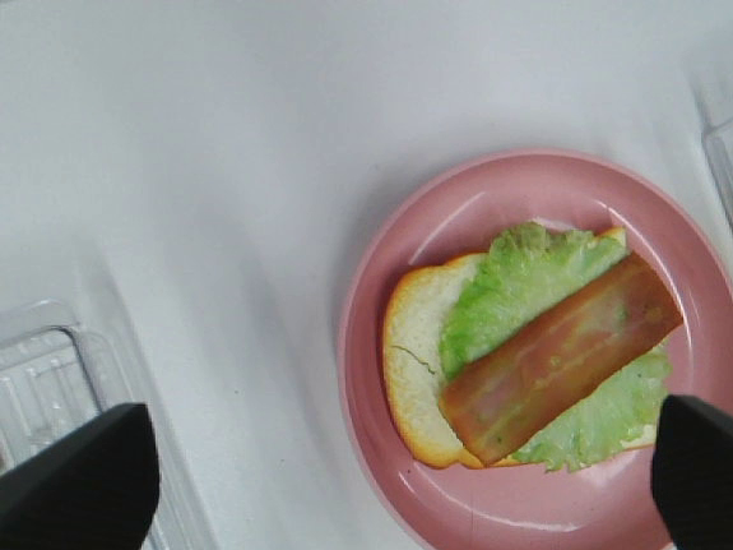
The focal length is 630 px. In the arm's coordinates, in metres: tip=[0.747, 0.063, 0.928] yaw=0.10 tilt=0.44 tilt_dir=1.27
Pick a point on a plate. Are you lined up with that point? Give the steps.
Plate: at (523, 528)
Spot straight below the gripper: (326, 357)
Gap right in the image ~ 0.099 m
Gap up in the image ~ -0.084 m
Image right, in the arm's axes = (cos(yaw), sin(yaw)) = (cos(0.10), sin(0.10)) = (0.995, 0.100)
Image up, in the arm's axes = (-sin(yaw), cos(yaw)) = (-0.100, 0.995)
Move = gap right * image right + gap up * image up = 0.099 * (0.995, 0.100) + (-0.084) * (-0.100, 0.995) = (0.107, -0.074) m
Target = tip + move = (0.747, 0.063) + (0.107, -0.074) = (0.854, -0.011) m
Distance to move = sqrt(0.107**2 + (-0.074)**2) = 0.130 m
Lined up (within 0.02 m)? 0.130 >= 0.02, so no
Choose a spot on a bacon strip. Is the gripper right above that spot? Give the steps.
Bacon strip: at (514, 389)
Spot straight below the gripper: (326, 357)
Gap right in the image ~ 0.085 m
Gap up in the image ~ -0.013 m
Image right, in the arm's axes = (cos(yaw), sin(yaw)) = (cos(0.10), sin(0.10)) = (0.995, 0.100)
Image up, in the arm's axes = (-sin(yaw), cos(yaw)) = (-0.100, 0.995)
Move = gap right * image right + gap up * image up = 0.085 * (0.995, 0.100) + (-0.013) * (-0.100, 0.995) = (0.086, -0.004) m
Target = tip + move = (0.747, 0.063) + (0.086, -0.004) = (0.833, 0.059) m
Distance to move = sqrt(0.086**2 + (-0.004)**2) = 0.086 m
Lined up (within 0.02 m)? 0.086 >= 0.02, so no
